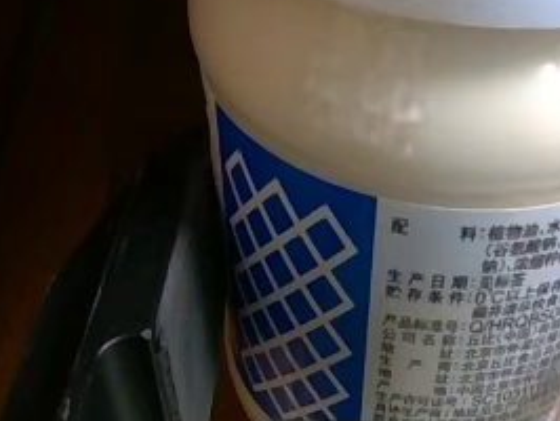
The white bottle seen at 464,17 is it farther from camera than the surface at 245,186? True or false?
False
The surface at 373,346 is it farther from camera than the surface at 554,76? True or false?
True
For this image, determine the depth of the surface at 300,110.
6.6cm
For this image, determine the depth of the surface at 502,152.
6.2cm
How far off is the surface at 283,247 from whoever took this picture?
7.9cm
